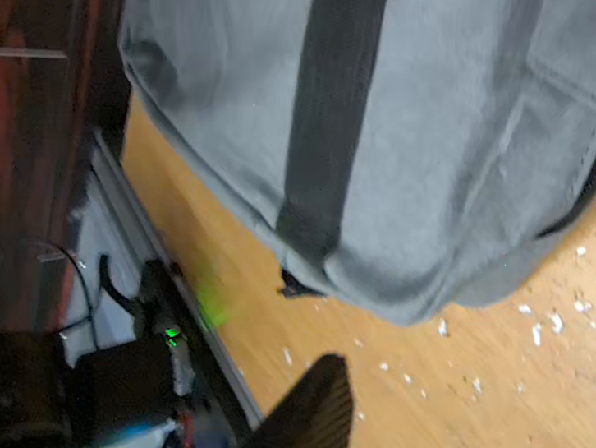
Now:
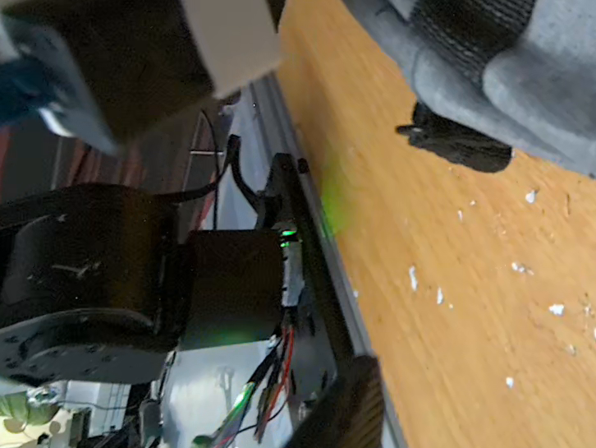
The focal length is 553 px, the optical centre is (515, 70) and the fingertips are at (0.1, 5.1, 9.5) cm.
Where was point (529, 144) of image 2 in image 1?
[352, 302]
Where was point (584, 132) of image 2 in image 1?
[375, 300]
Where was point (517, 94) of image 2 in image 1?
[343, 278]
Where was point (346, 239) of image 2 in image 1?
[226, 329]
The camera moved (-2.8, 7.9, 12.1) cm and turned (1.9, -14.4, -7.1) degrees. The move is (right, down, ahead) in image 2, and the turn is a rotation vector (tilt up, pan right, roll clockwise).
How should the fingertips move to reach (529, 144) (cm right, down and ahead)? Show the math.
Match in image 1: (352, 302)
Lens distortion: small, but non-square pixels can throw off triangulation
Estimated depth ≈ 13.1 cm
Right of the camera ≈ 0.3 cm
Down from the camera ≈ 1.6 cm
From the fingertips = (right, down, depth) - fingertips = (0.3, 1.6, 13.1) - (0.1, 5.1, 9.5) = (0.2, -3.5, 3.6) cm
Between the fingers? no
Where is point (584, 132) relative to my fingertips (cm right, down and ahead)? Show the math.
Match in image 1: (375, 300)
Lens distortion: small, but non-square pixels can throw off triangulation
Estimated depth ≈ 11.0 cm
Right of the camera = (x - centre x) × depth / focal length = (584 - 515) × 11.0 / 553 = 1.4 cm
Down from the camera = (y - centre y) × depth / focal length = (132 - 70) × 11.0 / 553 = 1.2 cm
From the fingertips = (right, down, depth) - fingertips = (1.4, 1.2, 11.0) - (0.1, 5.1, 9.5) = (1.3, -3.9, 1.5) cm
Between the fingers? no
